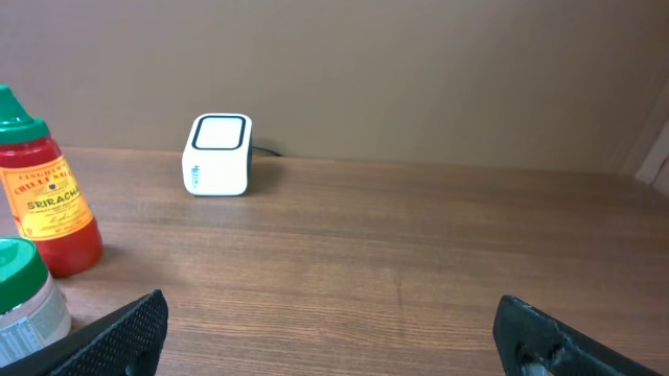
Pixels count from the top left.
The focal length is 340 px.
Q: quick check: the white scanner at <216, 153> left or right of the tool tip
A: Looks like left.
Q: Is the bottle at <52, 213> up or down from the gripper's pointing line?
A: It's down in the gripper's frame.
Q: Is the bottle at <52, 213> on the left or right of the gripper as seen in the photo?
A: Hmm, left.
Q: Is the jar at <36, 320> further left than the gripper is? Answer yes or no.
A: Yes.
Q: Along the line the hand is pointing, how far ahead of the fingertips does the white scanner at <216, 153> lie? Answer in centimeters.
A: That'd be 38.2cm.
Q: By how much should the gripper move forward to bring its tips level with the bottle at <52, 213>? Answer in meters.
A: About 0.197m.
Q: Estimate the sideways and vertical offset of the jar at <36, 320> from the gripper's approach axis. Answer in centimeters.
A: Go 21.6cm left and 11.9cm down.
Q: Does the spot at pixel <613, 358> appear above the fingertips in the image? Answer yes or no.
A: No.
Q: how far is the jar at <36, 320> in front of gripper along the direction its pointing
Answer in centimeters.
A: 10.9cm.
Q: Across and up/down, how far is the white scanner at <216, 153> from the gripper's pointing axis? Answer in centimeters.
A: Move 16.4cm left and 8.4cm down.
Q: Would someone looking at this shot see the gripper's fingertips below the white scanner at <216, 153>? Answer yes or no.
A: Yes.
